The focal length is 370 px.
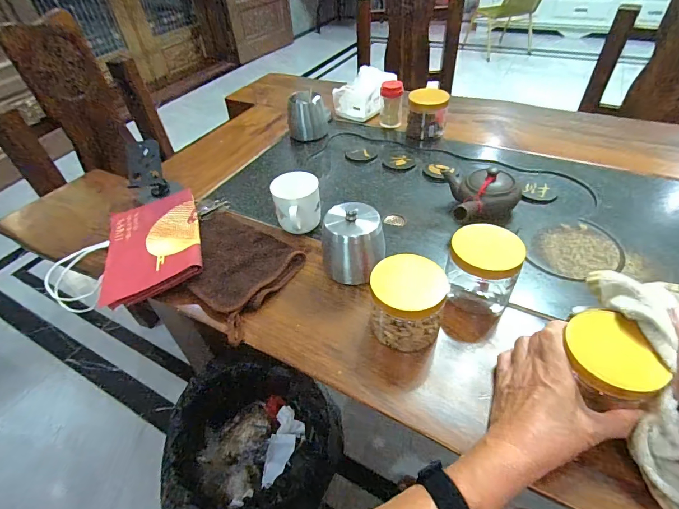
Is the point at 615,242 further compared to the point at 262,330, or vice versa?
the point at 615,242

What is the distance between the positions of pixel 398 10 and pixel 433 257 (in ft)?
4.24

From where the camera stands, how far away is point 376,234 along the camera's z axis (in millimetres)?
488

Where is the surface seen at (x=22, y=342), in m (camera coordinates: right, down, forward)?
(-1.046, 0.291, 1.228)

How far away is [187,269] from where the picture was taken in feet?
1.64

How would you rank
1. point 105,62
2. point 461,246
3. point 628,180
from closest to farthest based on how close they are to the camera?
point 461,246 < point 628,180 < point 105,62

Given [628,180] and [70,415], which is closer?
[628,180]

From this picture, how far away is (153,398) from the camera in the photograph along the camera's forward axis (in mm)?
1095

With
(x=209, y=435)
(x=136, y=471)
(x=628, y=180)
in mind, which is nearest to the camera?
(x=628, y=180)

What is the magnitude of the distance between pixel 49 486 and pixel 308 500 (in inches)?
30.78

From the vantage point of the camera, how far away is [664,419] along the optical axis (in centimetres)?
31.0

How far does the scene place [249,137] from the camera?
0.86 m

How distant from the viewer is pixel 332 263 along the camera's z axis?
0.52m

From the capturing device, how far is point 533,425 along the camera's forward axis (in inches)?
12.51

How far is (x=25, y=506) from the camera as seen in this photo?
93.4cm

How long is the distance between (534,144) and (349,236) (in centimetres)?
51.8

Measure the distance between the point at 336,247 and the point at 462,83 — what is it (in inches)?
100.39

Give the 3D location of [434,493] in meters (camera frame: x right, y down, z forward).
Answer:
(0.074, 0.186, 0.290)

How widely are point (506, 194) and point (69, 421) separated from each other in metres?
1.30

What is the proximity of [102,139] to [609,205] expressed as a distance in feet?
4.13

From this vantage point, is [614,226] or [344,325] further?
[614,226]

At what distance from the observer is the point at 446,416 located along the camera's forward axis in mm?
380

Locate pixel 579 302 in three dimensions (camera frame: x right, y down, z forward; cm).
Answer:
(30.0, 6.0, 46.4)
